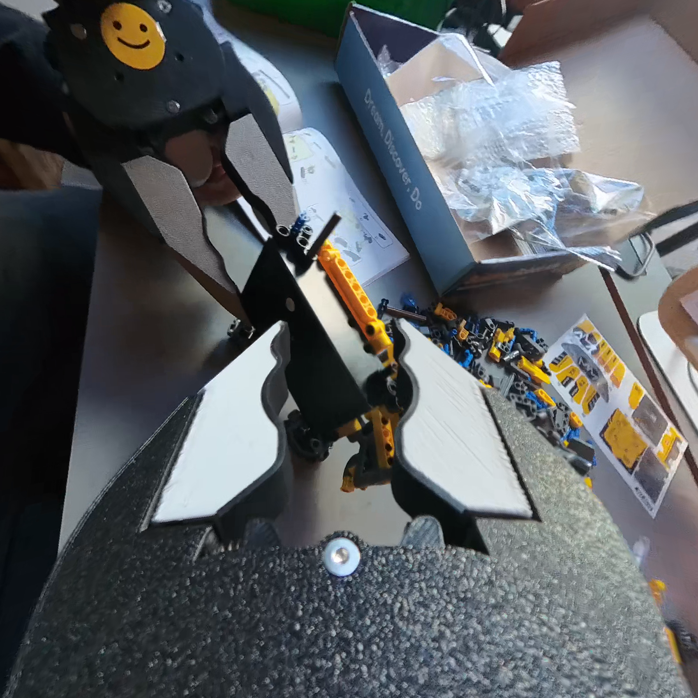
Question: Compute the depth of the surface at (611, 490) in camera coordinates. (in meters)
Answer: 0.309 meters

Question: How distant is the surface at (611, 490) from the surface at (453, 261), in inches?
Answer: 10.8 inches

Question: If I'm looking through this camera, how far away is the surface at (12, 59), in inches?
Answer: 8.1 inches

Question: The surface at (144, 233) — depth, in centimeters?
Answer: 24.3 centimeters

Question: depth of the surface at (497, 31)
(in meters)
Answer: 0.463 meters

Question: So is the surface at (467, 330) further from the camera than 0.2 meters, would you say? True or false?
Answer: true

